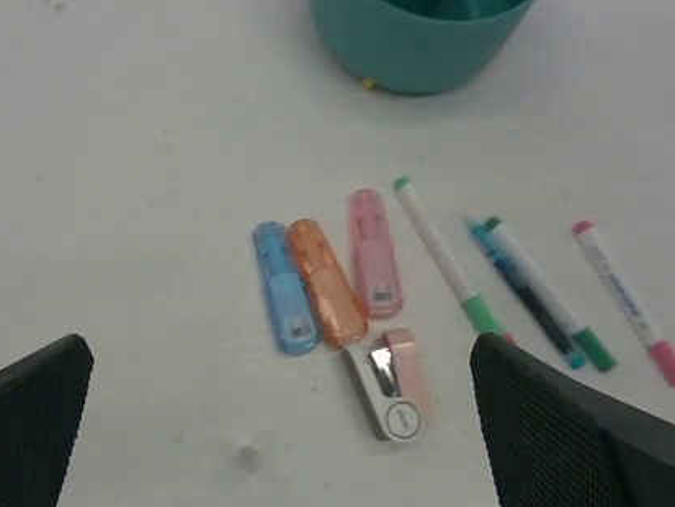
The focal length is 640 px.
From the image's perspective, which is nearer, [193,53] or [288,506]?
[288,506]

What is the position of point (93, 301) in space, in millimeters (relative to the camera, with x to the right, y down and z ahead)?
(-150, 30, 383)

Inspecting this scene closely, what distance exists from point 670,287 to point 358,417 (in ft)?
0.774

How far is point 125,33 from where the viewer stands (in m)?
0.448

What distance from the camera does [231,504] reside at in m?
0.357

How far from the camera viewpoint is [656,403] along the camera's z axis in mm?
414

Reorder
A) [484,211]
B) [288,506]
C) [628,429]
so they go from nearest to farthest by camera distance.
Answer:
[628,429]
[288,506]
[484,211]

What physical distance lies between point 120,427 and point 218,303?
0.093 metres

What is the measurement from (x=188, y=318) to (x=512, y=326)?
0.680 feet

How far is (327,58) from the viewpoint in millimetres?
465

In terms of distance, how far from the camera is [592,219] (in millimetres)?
452

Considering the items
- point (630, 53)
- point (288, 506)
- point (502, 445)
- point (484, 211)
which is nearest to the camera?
point (502, 445)

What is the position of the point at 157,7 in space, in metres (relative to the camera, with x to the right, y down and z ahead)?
(-0.130, -0.177, 0.459)

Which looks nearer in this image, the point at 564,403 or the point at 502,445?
the point at 564,403

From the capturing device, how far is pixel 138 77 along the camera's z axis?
43.8cm

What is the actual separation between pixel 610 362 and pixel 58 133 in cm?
39.0

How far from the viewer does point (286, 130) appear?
1.446 ft

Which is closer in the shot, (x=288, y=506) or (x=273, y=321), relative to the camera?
(x=288, y=506)

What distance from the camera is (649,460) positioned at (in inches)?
3.17

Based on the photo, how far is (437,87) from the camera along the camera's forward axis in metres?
0.439

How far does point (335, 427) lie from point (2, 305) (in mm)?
215

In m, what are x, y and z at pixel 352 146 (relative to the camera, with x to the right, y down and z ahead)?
(0.010, -0.073, 0.444)

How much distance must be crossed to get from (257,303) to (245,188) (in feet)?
0.258
